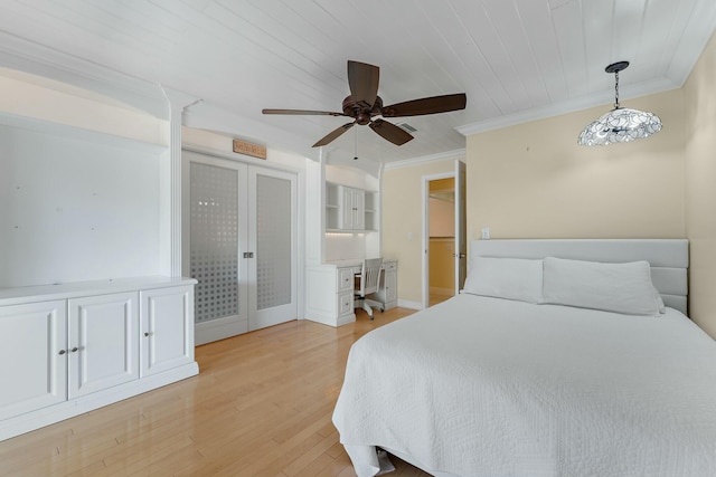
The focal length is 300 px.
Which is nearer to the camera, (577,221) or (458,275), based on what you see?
(577,221)

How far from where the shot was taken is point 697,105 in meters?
2.10

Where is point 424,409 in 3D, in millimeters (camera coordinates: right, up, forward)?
(290, -745, 1297)

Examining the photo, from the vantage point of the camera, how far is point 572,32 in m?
1.88

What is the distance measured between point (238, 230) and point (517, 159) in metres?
3.24

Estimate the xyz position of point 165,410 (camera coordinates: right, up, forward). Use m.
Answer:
(-1.31, -1.17, 2.02)

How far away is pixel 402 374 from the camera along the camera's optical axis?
1.39 m

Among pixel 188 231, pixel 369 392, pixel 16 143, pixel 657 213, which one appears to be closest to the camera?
pixel 369 392

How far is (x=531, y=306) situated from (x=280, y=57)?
8.68ft

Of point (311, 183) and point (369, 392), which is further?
point (311, 183)

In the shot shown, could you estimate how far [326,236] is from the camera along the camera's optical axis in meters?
4.61

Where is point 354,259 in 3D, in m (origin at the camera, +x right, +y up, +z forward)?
(-0.07, -0.36, 5.02)

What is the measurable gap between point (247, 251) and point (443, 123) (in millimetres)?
2747

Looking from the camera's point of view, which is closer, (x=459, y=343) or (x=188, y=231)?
(x=459, y=343)

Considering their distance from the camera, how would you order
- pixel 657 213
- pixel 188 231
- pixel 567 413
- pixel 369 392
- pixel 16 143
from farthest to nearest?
pixel 188 231 → pixel 657 213 → pixel 16 143 → pixel 369 392 → pixel 567 413

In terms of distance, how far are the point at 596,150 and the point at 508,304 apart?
5.59 feet

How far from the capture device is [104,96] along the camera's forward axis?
2369 millimetres

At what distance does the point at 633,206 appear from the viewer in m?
2.60

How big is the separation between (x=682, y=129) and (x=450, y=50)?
6.78ft

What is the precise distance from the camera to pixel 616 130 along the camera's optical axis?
2.30m

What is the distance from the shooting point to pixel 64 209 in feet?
7.58

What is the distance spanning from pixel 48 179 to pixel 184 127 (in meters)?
1.20

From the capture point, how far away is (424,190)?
4.69 m
